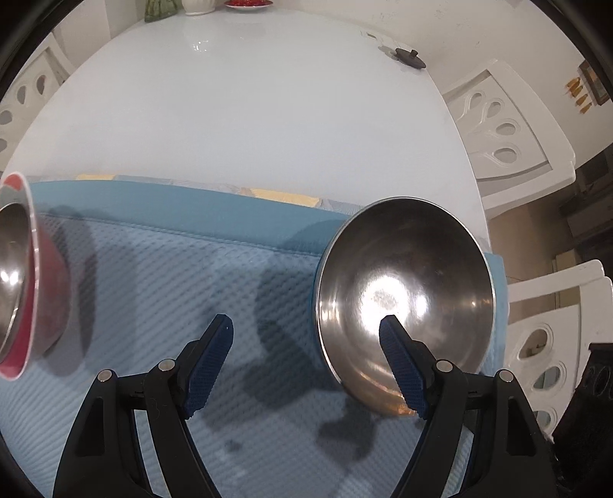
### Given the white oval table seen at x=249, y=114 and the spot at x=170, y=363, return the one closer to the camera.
the spot at x=170, y=363

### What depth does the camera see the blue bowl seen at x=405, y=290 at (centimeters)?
14.4cm from the camera.

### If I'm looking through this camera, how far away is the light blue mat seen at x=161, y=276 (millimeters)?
It's roughly 127mm from the lens.

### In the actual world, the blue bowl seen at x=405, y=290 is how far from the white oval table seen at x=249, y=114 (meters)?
That's roughly 0.200m.

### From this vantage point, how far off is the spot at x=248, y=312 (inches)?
Looks like 5.3in.

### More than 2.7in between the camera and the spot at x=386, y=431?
Yes

